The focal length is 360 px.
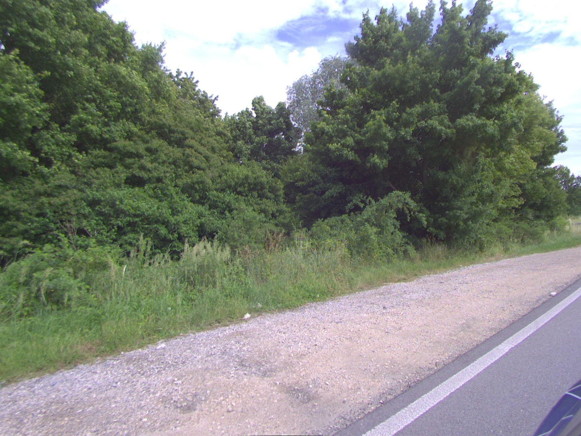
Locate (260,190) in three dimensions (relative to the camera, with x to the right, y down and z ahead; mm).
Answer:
(-976, -874, 11779)

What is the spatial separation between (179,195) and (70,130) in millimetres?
4730

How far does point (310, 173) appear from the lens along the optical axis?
13803 millimetres

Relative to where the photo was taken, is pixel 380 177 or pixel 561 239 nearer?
pixel 380 177

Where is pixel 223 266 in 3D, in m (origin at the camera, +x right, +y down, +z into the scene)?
(-1.36, 0.94, 7.32)

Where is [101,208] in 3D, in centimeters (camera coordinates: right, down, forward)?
(-456, -22, 865)

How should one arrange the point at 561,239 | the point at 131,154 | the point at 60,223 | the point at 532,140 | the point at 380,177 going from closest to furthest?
1. the point at 60,223
2. the point at 131,154
3. the point at 380,177
4. the point at 561,239
5. the point at 532,140

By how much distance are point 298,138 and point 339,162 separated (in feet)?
7.14

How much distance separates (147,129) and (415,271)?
9.88m

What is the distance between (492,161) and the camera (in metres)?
15.0

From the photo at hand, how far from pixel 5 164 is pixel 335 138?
972 cm

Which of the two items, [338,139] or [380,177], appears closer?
[338,139]

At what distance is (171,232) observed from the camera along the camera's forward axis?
9.02 m

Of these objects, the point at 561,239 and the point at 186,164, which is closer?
the point at 186,164

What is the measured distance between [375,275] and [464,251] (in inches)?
285

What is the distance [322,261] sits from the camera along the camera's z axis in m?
9.25

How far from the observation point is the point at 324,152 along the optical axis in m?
14.7

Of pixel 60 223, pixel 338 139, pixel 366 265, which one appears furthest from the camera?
pixel 338 139

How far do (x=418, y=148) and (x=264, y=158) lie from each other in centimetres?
1704

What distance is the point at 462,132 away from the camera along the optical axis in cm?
1225

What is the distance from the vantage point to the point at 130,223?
8956 mm

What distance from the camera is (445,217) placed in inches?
516

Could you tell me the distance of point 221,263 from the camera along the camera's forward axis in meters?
7.34
